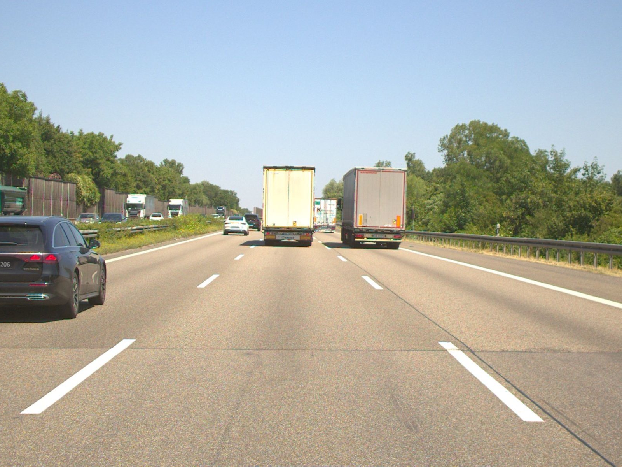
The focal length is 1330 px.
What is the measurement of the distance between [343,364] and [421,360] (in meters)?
0.91

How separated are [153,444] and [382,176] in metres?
56.0

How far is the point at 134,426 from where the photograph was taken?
947 centimetres

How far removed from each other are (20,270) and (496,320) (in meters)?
6.92

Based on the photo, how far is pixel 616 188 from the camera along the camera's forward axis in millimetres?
63218

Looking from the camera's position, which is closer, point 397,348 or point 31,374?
point 31,374

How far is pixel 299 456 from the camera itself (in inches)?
337

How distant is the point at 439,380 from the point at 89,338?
5.20 metres

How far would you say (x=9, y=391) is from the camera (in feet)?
36.8

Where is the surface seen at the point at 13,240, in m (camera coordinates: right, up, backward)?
(-3.63, -0.09, -16.25)

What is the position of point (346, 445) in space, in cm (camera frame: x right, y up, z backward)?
(23, -139, -884)

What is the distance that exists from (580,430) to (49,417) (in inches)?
153

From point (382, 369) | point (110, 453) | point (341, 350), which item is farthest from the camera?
point (341, 350)

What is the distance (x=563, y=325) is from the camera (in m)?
18.3

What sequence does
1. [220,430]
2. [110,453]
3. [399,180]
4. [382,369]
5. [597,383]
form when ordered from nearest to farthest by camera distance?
[110,453]
[220,430]
[597,383]
[382,369]
[399,180]

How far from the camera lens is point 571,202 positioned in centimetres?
7136

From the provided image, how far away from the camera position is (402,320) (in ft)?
62.1

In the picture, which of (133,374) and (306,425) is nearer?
(306,425)

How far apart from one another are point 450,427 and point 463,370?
11.5 feet

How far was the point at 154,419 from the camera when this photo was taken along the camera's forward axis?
9.97 m

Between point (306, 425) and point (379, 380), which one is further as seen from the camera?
point (379, 380)

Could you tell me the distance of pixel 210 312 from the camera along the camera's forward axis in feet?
66.4

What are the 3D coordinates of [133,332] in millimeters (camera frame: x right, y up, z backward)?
(-2216, -1223, -16630)
